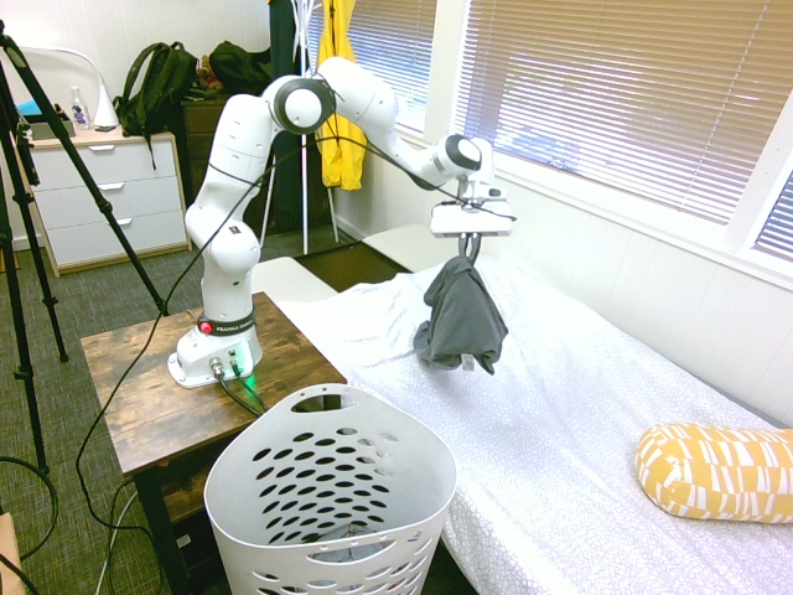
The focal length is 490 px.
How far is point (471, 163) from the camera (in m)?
1.157
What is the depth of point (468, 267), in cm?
115.5
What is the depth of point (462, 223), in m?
1.191
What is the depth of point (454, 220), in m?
1.204
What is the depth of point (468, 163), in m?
1.155
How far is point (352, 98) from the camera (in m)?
1.002
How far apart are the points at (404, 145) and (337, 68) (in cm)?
27.3
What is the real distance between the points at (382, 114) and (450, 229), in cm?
31.9
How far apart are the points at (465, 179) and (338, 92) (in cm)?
37.5
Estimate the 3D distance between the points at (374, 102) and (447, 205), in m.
0.332
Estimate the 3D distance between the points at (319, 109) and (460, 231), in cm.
44.2
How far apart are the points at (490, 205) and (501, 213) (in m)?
0.035
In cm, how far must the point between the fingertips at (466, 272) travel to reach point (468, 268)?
1.5
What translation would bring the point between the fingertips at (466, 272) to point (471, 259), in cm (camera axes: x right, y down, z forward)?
1.1, -2.9, -0.7
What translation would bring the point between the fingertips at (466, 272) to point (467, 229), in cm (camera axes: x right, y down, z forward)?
0.5, -10.3, 1.5
